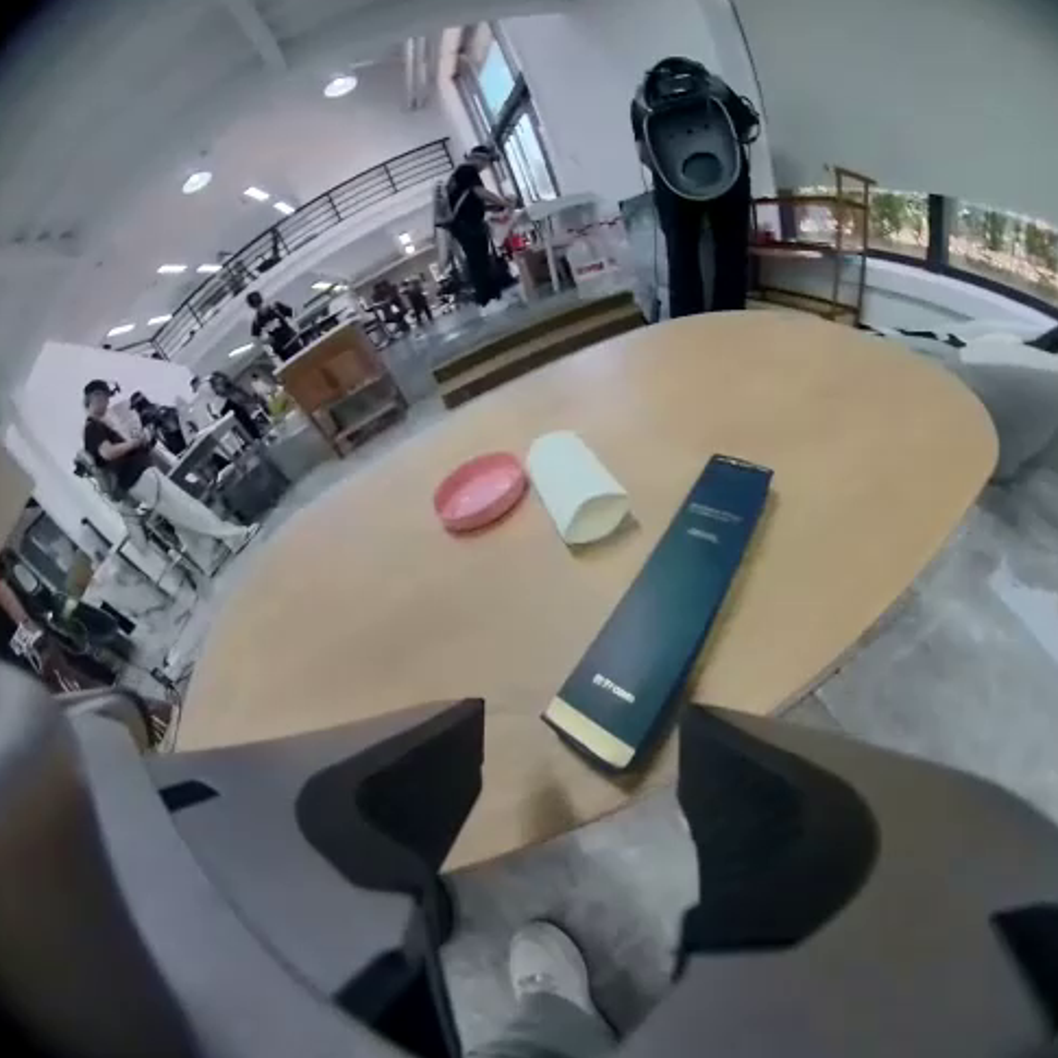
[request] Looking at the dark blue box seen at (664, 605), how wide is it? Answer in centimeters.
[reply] 4.2 centimeters.
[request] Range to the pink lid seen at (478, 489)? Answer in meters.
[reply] 0.283 meters.
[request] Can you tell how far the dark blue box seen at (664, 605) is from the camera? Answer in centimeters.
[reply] 14.7 centimeters.
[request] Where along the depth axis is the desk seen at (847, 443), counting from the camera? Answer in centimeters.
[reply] 20.0 centimeters.
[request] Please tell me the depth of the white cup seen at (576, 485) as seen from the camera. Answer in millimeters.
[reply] 203 millimeters.
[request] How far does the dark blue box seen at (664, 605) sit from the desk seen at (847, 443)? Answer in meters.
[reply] 0.200 meters.
